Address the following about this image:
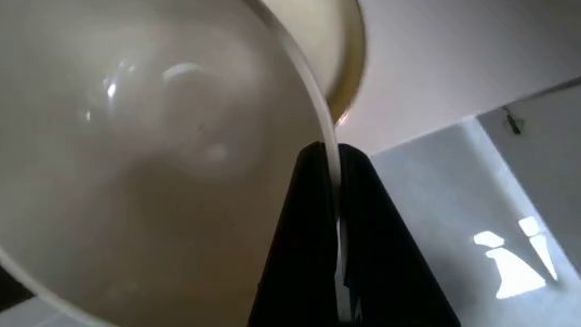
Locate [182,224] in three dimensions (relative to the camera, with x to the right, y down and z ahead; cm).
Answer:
(-6.1, 3.4, 20.3)

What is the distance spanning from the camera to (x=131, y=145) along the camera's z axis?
0.675ft

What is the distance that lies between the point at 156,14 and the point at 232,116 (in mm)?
61

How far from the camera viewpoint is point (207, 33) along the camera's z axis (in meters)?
0.177

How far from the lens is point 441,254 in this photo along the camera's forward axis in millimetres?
618

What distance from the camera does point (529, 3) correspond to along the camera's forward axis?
204 millimetres

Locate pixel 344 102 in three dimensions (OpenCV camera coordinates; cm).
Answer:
(3.7, -4.1, 23.9)

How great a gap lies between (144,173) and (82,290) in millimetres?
66

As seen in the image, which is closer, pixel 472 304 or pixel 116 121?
pixel 116 121

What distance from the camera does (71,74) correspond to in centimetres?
18.5

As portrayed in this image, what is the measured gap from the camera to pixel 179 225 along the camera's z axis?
0.203 metres

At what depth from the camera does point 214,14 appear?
167 mm

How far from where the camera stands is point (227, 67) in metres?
0.187

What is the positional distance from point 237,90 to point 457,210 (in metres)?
0.534

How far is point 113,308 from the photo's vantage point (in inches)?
6.74

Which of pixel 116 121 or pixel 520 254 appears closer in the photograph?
pixel 116 121

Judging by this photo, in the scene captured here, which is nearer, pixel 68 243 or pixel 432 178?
pixel 68 243

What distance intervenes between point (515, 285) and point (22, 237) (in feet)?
2.267

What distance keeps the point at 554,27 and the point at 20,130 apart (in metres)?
0.294

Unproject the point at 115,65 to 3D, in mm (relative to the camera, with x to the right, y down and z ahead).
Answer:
(-92, -52, 191)

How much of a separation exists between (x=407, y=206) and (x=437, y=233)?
7.0 centimetres
